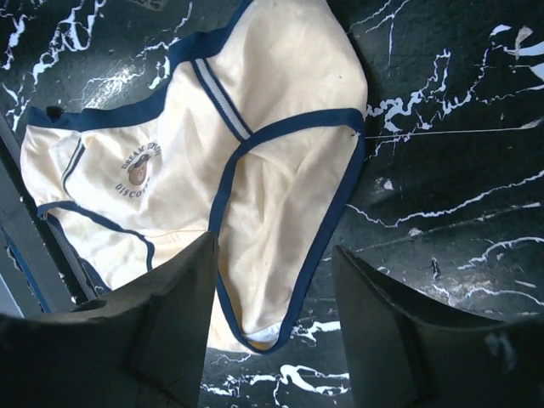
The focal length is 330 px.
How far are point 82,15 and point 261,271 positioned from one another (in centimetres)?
21.1

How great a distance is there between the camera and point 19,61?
0.890 feet

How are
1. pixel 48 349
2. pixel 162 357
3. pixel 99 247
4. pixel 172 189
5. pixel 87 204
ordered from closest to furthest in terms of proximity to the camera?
pixel 48 349
pixel 162 357
pixel 172 189
pixel 87 204
pixel 99 247

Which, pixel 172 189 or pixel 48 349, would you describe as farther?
pixel 172 189

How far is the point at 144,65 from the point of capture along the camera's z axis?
0.213 meters

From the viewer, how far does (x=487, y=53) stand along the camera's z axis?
0.132 meters

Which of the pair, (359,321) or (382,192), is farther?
(382,192)

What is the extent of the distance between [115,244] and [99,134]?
0.317 feet

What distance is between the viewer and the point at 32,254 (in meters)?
0.349

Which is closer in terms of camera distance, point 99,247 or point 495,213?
point 495,213

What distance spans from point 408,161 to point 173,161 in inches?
4.71

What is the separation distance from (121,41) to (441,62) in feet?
0.633

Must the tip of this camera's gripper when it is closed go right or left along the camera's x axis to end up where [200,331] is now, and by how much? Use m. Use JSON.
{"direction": "left", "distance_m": 0.024}

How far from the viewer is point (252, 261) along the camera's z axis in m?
0.212

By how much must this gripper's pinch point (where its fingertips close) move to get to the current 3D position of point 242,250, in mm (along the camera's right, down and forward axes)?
(-19, 8, 64)

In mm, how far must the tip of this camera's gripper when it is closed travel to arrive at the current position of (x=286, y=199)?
36

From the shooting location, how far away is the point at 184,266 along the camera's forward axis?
11.1cm

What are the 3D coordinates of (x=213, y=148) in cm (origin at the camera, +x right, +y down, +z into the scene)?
(-3.1, -3.0, 16.8)

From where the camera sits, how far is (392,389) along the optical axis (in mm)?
70

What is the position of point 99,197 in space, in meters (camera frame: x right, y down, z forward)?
(-0.116, -0.007, 0.217)

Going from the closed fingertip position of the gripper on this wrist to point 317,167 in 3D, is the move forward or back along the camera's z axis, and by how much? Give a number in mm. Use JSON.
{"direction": "forward", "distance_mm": 20}

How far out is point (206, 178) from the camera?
180mm

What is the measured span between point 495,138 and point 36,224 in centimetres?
38.9

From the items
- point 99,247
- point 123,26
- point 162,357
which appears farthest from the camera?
point 99,247

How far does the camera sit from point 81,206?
0.249 metres

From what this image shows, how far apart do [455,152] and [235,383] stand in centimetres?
22.8

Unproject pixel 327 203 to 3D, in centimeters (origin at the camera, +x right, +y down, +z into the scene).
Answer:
(2.8, -0.2, 17.8)
